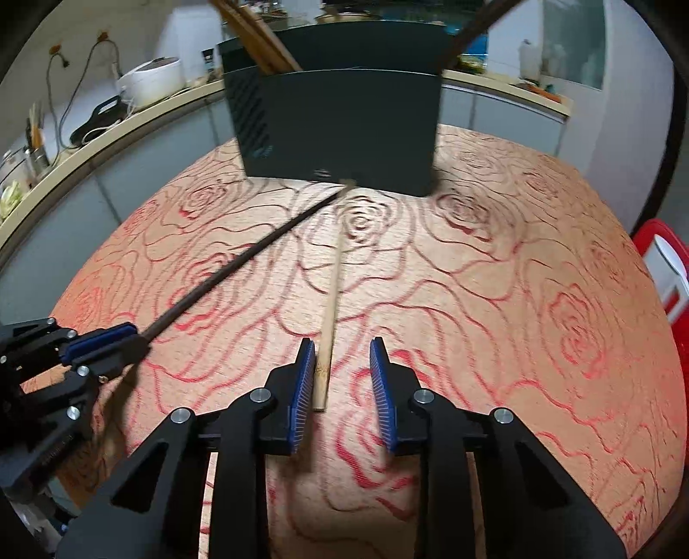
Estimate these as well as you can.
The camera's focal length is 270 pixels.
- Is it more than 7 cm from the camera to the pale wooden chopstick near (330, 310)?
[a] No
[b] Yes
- [b]
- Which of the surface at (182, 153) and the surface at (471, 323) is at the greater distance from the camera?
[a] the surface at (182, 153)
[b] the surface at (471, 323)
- [a]
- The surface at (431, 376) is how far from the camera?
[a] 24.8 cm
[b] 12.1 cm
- [b]
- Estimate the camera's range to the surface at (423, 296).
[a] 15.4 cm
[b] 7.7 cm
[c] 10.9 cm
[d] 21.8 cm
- [a]
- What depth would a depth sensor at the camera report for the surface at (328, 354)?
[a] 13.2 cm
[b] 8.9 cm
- [a]
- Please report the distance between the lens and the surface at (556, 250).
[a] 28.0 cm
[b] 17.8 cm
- [b]
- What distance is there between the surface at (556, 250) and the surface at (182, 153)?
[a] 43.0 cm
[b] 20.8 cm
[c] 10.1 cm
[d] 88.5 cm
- [d]
